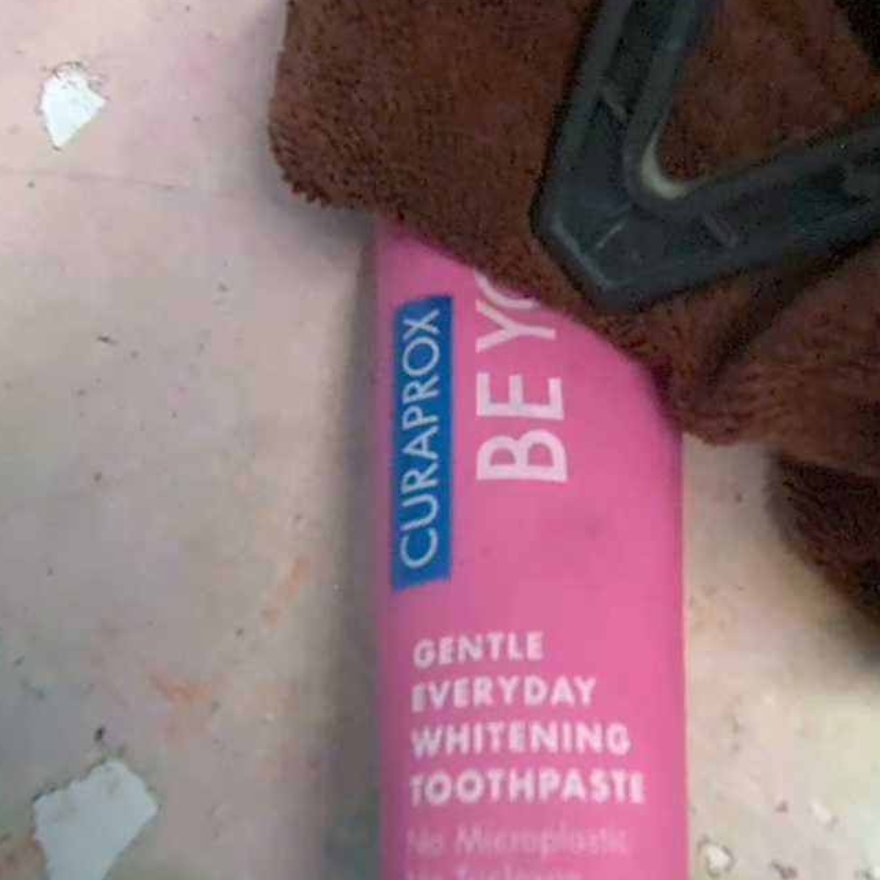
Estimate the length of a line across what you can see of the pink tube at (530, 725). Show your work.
Physical size ≈ 3.0 cm
Opposite edges: (379, 726), (682, 725)
Apparent size = √((682 − 379)² + (726 − 725)²) = 303 px
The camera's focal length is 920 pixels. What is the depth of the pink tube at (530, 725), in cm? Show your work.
Distance from the camera = focal length × physical size ÷ apparent size = 920 × 3.0 ÷ 303 = 9.1 cm
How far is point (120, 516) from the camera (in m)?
0.116
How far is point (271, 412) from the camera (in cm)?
11.9
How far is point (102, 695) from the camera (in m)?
0.110
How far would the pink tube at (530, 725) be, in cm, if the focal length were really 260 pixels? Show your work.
Distance from the camera = focal length × physical size ÷ apparent size = 260 × 3.0 ÷ 303 = 2.6 cm
